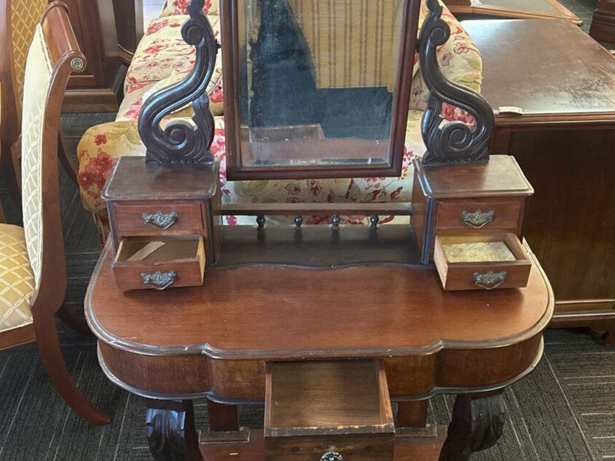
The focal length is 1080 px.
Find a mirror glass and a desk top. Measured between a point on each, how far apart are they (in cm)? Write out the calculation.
Mirror glass: pixel (317, 45), depth ≈ 221.4 cm
Desk top: pixel (315, 314), depth ≈ 217.1 cm
Gap in the image plane ≈ 55.0 cm
Depth gap = 221.4 - 217.1 = 4.3 cm
Distance = √(gap in the image plane² + depth gap²) = √(55.0² + 4.3²) = 55.2 cm
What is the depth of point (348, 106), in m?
2.273
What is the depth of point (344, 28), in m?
2.201
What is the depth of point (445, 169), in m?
2.284
